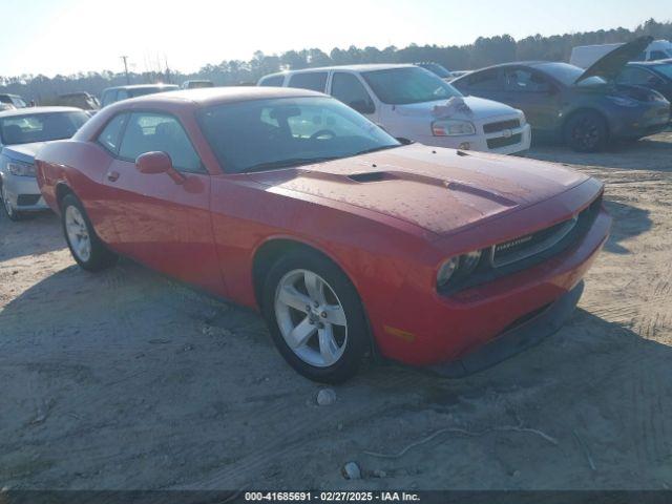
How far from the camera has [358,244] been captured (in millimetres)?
2660

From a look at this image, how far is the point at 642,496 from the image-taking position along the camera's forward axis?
7.50 ft

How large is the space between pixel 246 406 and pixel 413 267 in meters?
1.25

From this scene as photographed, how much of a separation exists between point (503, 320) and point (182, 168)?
7.49 feet

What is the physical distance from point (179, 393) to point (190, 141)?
5.26 feet

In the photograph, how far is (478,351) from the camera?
276 centimetres

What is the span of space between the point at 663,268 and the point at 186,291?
3836 millimetres

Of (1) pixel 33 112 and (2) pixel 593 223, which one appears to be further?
(1) pixel 33 112

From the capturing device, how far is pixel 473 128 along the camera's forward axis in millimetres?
7168

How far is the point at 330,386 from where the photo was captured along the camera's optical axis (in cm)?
315

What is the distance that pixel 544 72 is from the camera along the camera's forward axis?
34.3 ft

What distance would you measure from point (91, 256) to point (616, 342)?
4.26 meters

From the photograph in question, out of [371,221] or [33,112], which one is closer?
[371,221]

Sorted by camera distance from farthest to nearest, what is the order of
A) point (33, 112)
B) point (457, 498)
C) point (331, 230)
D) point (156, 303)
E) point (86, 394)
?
point (33, 112)
point (156, 303)
point (86, 394)
point (331, 230)
point (457, 498)

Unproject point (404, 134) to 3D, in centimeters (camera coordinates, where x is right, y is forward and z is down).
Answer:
(91, 761, -155)

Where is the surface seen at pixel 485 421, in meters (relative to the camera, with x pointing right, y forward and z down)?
(0.73, 2.78, 0.82)

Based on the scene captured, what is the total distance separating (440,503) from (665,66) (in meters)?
14.0

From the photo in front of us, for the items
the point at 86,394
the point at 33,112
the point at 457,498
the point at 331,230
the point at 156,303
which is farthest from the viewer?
the point at 33,112

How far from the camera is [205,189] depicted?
3.51 m

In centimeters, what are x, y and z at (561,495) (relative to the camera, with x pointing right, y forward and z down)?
(91, 231, 98)

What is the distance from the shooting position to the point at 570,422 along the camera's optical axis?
8.98 ft

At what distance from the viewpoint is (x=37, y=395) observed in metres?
3.32

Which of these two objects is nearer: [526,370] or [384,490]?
[384,490]
